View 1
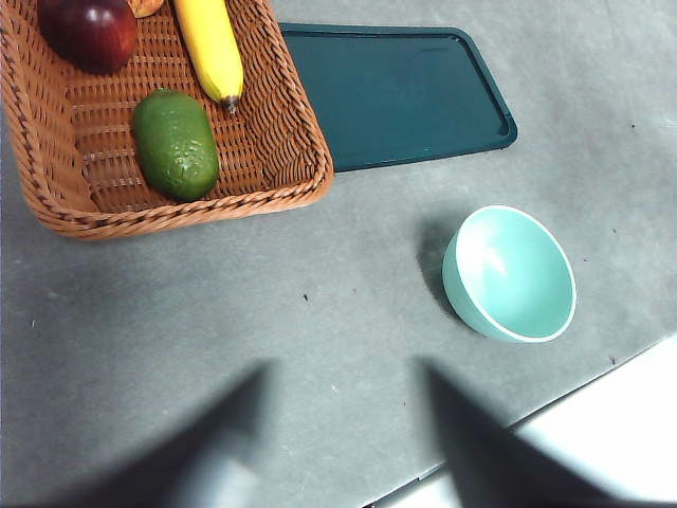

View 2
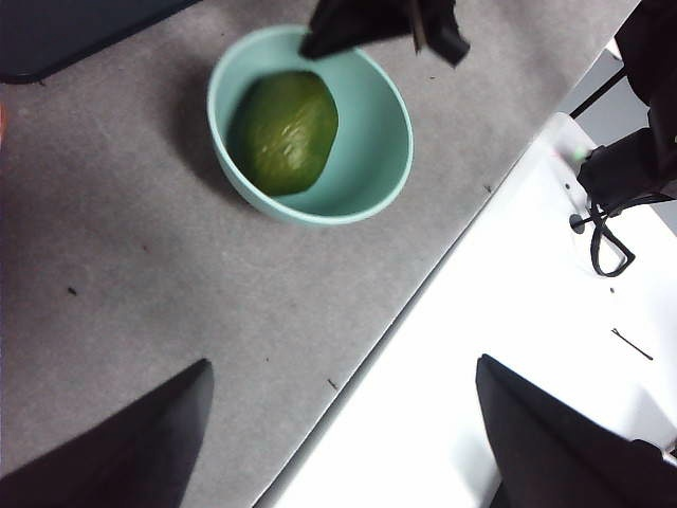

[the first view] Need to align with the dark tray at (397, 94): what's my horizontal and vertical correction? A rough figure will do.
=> Right by 2 in, up by 2 in
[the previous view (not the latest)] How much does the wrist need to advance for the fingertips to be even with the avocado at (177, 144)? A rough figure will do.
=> 9 in
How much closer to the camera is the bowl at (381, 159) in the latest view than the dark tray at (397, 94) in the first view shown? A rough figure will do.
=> 7 in
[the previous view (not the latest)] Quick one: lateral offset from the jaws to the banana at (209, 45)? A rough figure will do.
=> Left by 4 in
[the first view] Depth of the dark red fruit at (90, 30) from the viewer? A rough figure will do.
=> 13 in
